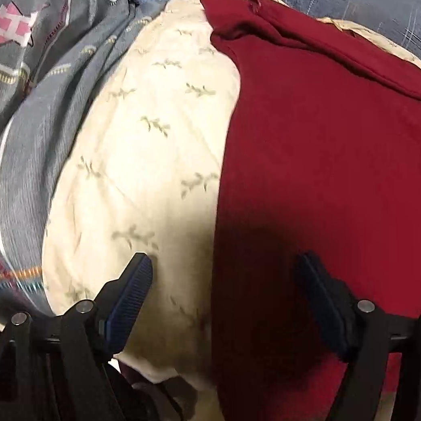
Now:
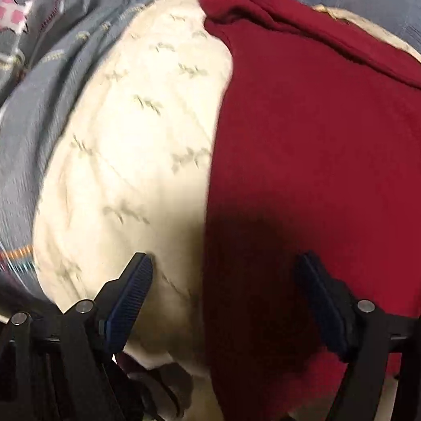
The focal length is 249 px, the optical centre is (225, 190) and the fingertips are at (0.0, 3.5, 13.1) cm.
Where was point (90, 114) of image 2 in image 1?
[97, 134]
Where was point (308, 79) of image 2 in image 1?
[315, 96]
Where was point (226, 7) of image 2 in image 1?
[232, 22]
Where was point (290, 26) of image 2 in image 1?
[297, 41]
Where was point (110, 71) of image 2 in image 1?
[117, 88]
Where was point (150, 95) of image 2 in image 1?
[157, 116]
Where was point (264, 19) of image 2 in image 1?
[271, 34]
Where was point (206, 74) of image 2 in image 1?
[213, 93]
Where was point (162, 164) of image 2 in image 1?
[170, 188]
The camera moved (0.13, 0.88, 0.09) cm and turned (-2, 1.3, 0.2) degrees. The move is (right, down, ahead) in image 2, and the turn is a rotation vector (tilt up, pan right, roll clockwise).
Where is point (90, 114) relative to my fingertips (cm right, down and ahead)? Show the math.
In image 1: (97, 134)
Lens distortion: too large to triangulate
Depth: about 14.9 cm
Right of the camera: about -9.4 cm
Down from the camera: about -5.3 cm
Offset = (right, down, depth) - fingertips = (-9.4, -5.3, 14.9) - (0.0, 3.5, 13.1) = (-9.4, -8.8, 1.8) cm
Between the fingers? no
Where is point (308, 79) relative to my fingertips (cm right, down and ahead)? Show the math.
In image 1: (315, 96)
Lens distortion: too large to triangulate
Depth: about 18.7 cm
Right of the camera: about 7.0 cm
Down from the camera: about -9.4 cm
Offset = (right, down, depth) - fingertips = (7.0, -9.4, 18.7) - (0.0, 3.5, 13.1) = (7.0, -12.9, 5.6) cm
Between the fingers? no
